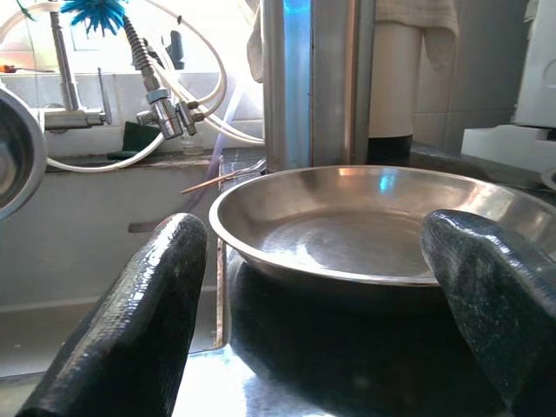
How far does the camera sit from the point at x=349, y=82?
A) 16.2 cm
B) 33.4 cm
B
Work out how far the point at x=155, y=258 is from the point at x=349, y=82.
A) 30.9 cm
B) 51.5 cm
A
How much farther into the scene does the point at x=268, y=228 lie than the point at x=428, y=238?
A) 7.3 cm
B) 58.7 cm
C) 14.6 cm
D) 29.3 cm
C
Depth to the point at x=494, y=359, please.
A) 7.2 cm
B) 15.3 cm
A
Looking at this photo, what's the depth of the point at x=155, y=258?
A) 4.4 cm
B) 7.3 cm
B
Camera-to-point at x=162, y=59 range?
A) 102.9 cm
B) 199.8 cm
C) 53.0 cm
C
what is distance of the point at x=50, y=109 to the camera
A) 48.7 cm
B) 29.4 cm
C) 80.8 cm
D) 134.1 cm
A
